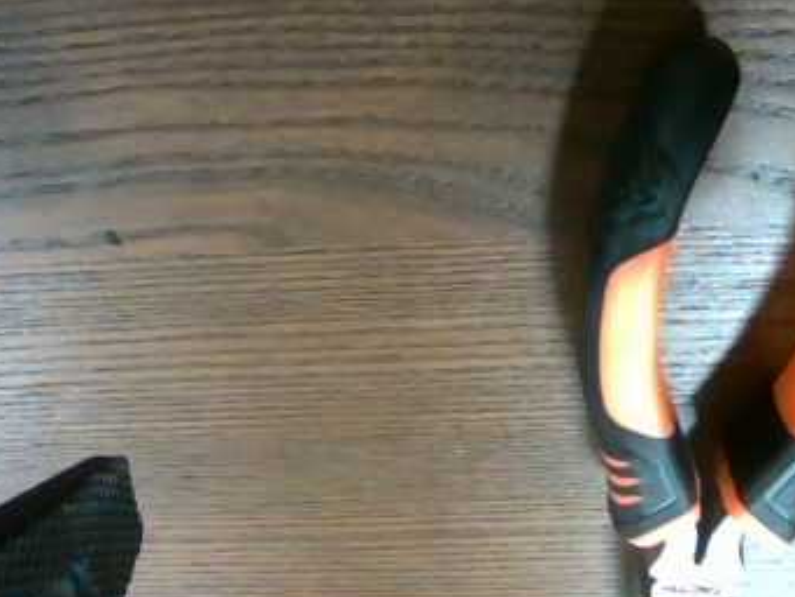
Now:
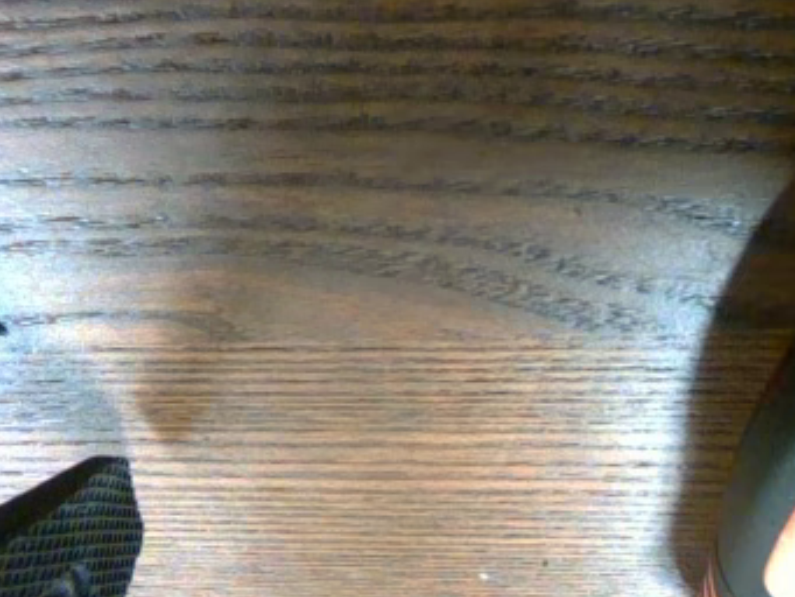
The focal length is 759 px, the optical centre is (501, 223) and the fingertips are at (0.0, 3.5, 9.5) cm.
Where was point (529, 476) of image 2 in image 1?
[493, 353]
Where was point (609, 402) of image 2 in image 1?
[546, 287]
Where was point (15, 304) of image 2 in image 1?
[132, 222]
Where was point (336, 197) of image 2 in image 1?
[362, 133]
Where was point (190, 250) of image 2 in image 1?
[259, 176]
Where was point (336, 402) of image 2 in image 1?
[354, 294]
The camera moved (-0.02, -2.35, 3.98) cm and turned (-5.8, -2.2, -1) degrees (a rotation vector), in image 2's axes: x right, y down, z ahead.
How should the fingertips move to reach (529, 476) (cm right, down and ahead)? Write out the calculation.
Same point in image 1: (493, 353)
Lens distortion: small
Corrected for the turn = (493, 353) rotated by (5.8, 2.2, 1) degrees = (521, 275)
Parallax in y = 275 - 476 = -201 px
Pixels from centre = 275 - 223 = 52 px
Depth = (focal length * move down - pixels from centre * move ahead) / parallax = (759 * (-2.35) - 52 * 3.98) / (-201) = (-1783.65 - 206.96) / (-201) = -1990.61 / (-201) = 9.9 cm
Right of the camera = (x - centre x) * depth / focal length = (529 - 501) * 9.9 / 759 = 0.4 cm
Down from the camera = (y - centre y) * depth / focal length = (476 - 223) * 9.9 / 759 = 3.3 cm
Offset = (right, down, depth) - fingertips = (0.4, 3.3, 9.9) - (0.0, 3.5, 9.5) = (0.4, -0.2, 0.4) cm
Would the fingertips close on that exact spot? yes
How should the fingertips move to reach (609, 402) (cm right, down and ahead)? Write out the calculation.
Same point in image 1: (546, 287)
Lens distortion: small
Corrected for the turn = (546, 287) rotated by (5.8, 2.2, 1) degrees = (575, 211)
Parallax in y = 211 - 402 = -191 px
Pixels from centre = 211 - 223 = -12 px
Depth = (focal length * move down - pixels from centre * move ahead) / parallax = (759 * (-2.35) - (-12) * 3.98) / (-191) = (-1783.65 - (-47.76)) / (-191) = -1735.89 / (-191) = 9.1 cm
Right of the camera = (x - centre x) * depth / focal length = (609 - 501) * 9.1 / 759 = 1.3 cm
Down from the camera = (y - centre y) * depth / focal length = (402 - 223) * 9.1 / 759 = 2.1 cm
Offset = (right, down, depth) - fingertips = (1.3, 2.1, 9.1) - (0.0, 3.5, 9.5) = (1.3, -1.4, -0.4) cm
Would the fingertips close on that exact spot? maybe
